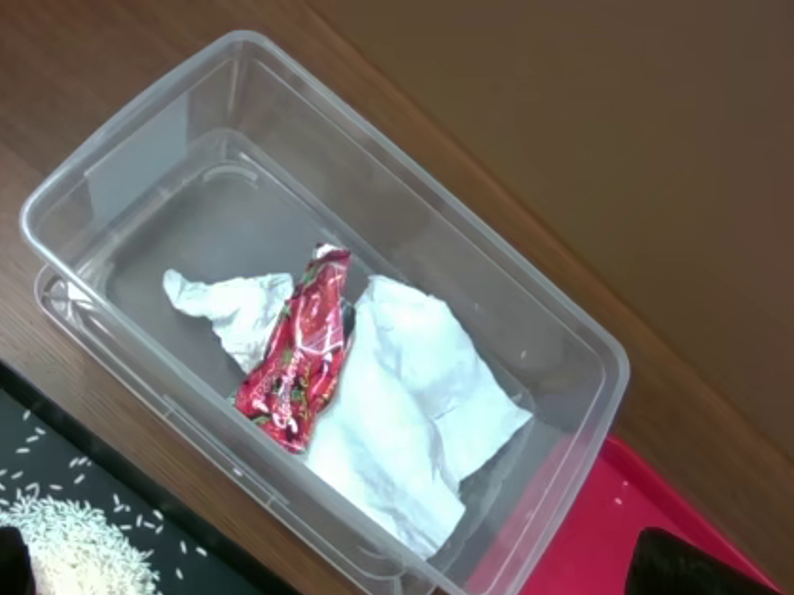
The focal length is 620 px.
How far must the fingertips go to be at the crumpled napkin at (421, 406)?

0.322 m

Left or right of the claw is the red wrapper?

left

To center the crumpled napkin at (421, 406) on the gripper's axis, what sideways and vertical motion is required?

right 0.058 m and down 0.147 m

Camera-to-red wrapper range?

0.381 m

